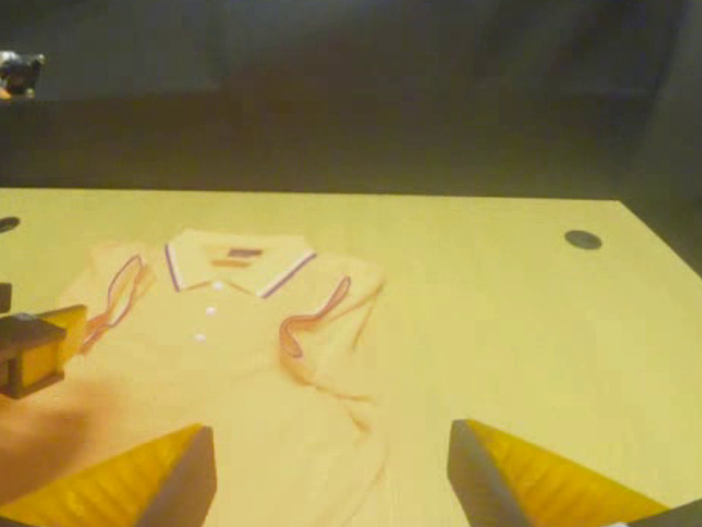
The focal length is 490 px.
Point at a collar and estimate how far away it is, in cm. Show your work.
Position in the image: (249, 261)
Opposite edges: (167, 260), (300, 267)
Size in pixels = √((300 - 167)² + (267 - 260)²) = 133 px
True size ≈ 15.5 cm
Depth = focal length · true size / size in pixels = 490 · 15.5 / 133 = 57.1 cm
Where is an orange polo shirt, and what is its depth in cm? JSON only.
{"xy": [223, 335], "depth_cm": 43.8}
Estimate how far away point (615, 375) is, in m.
0.372
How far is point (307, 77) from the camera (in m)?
0.634
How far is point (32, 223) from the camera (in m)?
0.636
